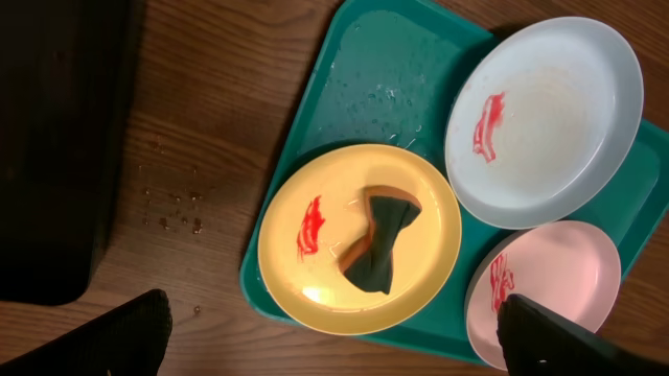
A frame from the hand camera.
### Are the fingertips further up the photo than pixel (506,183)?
No.

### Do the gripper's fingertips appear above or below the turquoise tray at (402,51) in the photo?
The gripper's fingertips appear below the turquoise tray at (402,51) in the photo.

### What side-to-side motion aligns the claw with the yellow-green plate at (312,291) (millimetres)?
Something like 22 mm left.

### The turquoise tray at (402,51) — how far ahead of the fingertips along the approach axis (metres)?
Roughly 0.234 m ahead of the tips.

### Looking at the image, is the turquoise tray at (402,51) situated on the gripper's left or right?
I'm going with right.

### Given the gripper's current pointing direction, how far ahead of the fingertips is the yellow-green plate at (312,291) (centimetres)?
Around 17.8 cm to go.

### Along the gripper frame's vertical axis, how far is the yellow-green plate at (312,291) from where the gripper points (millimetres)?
The gripper should go 160 mm down.

